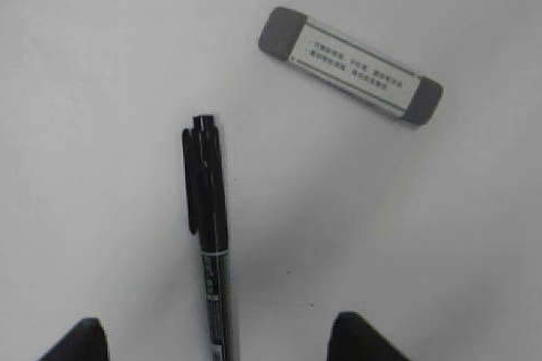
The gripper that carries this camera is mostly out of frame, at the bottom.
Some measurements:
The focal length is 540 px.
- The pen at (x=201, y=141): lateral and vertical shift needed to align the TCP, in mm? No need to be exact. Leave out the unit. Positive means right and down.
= (-6, -28)
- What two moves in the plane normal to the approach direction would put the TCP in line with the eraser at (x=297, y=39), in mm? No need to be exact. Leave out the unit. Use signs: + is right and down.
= (+28, -60)
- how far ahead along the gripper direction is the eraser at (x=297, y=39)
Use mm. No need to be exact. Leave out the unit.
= 96
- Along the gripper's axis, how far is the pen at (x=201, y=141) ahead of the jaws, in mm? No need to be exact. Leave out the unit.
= 89
